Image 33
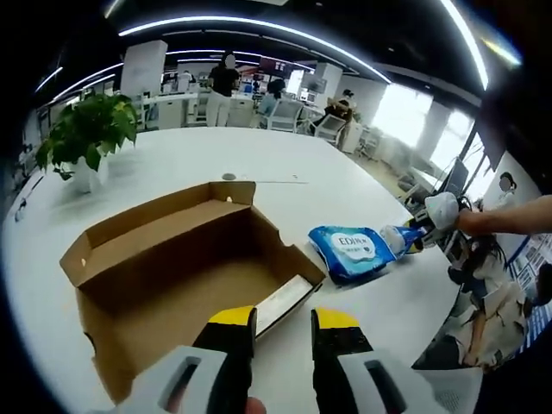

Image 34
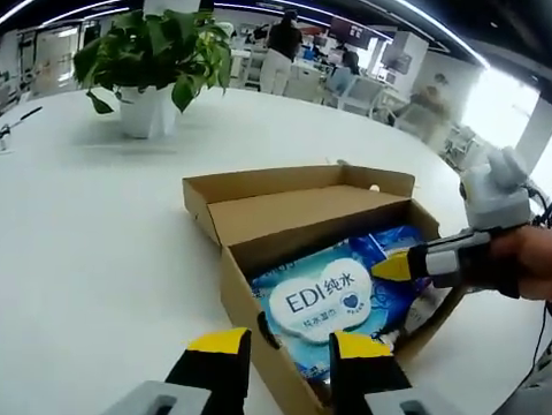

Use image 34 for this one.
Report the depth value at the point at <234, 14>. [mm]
4407 mm
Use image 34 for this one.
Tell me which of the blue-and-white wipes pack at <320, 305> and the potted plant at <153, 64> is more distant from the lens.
The potted plant
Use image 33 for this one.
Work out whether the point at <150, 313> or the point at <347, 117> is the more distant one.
The point at <347, 117>
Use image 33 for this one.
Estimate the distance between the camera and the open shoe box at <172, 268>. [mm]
218 mm
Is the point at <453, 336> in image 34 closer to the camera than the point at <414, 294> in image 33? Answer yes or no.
Yes
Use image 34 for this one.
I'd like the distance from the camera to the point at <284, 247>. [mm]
233 mm
